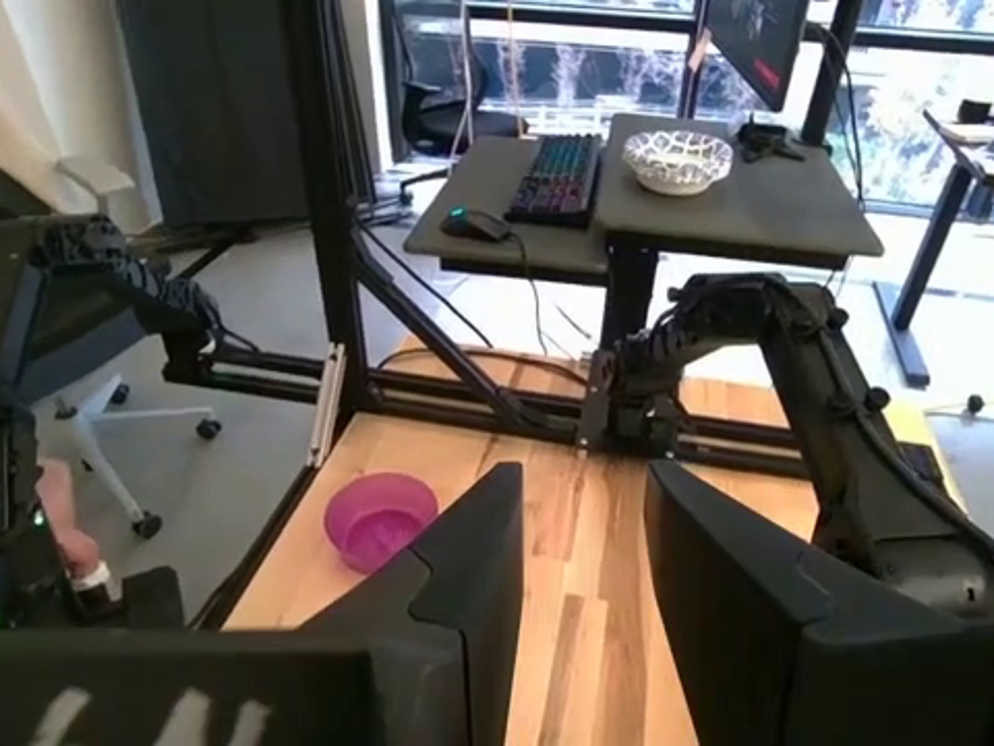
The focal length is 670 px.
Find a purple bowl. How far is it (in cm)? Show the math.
Position in the image: (379, 514)
Opposite edges: (337, 547), (417, 481)
Apparent size = √((417 - 337)² + (547 - 481)²) = 104 px
Real size ≈ 11.1 cm
Depth = focal length × real size / apparent size = 670 × 11.1 / 104 = 71.5 cm
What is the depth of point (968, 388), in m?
2.568
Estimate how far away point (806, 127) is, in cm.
147.6
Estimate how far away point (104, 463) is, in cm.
180.1
